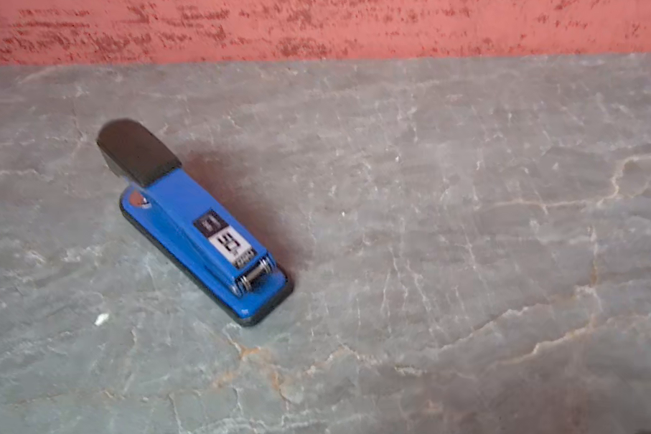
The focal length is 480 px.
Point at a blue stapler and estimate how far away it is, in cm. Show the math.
Location: (167, 206)
Opposite edges: (99, 133), (271, 310)
Size in the image = √((271 − 99)² + (310 − 133)²) = 247 px
Real size ≈ 15.1 cm
Depth = focal length × real size / size in the image = 480 × 15.1 / 247 = 29.3 cm
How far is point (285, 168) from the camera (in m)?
0.358
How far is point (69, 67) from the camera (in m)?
0.496
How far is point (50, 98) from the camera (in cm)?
45.7
